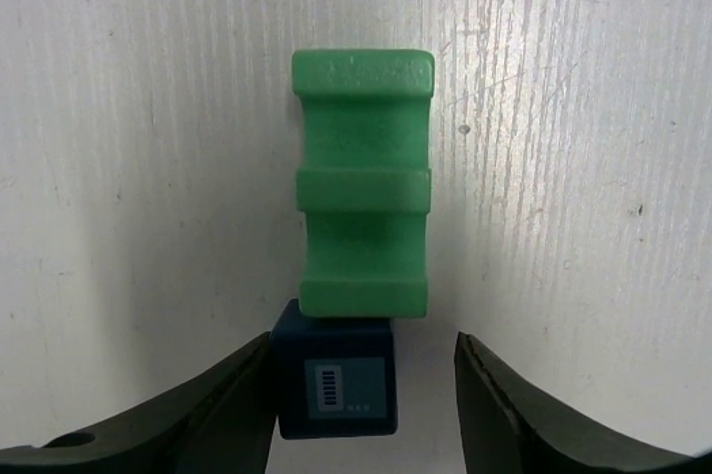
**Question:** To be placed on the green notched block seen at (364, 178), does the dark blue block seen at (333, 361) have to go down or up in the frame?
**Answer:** up

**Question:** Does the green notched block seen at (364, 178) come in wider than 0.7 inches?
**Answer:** yes

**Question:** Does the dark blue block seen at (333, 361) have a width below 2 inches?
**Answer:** yes

